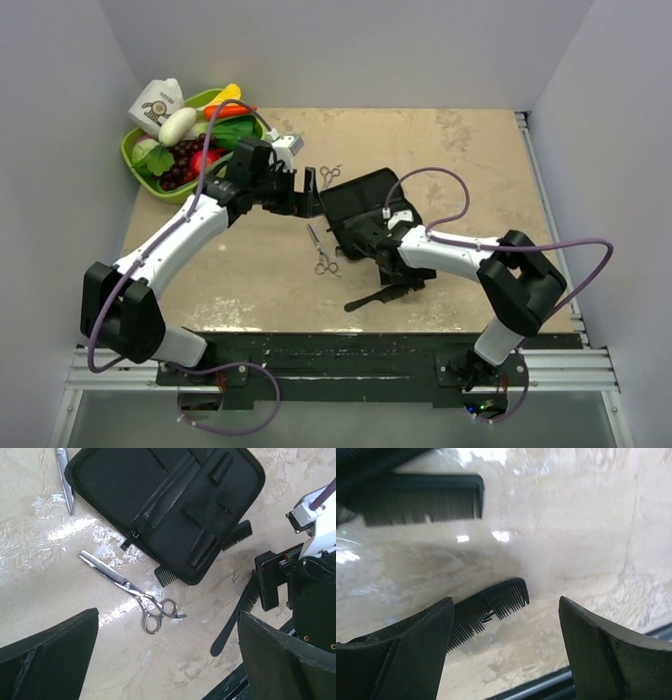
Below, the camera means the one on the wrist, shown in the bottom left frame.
Depth reading at the case located at <164, 493>? Give it in millimetres. Number only.
Answer:
309
distance from camera to the scissors located at <130, 589>? Give it in millimetres. Number only.
Answer:
309
Depth reading at the spot at pixel <182, 595>? Give it in millimetres. Number only.
Answer:
344
Based on this photo, what's the distance between the scissors located at <130, 589> and the case located at <164, 493>? Give it in millimetres. Number only.
Answer:
132
How far does the spot at pixel <305, 484> lie from the point of view of this shot? Give it in millimetres. Number only.
Answer:
439
If I'm looking through this camera, how far away is the spot at pixel <316, 561>? Give it in millimetres. Number only.
Answer:
259
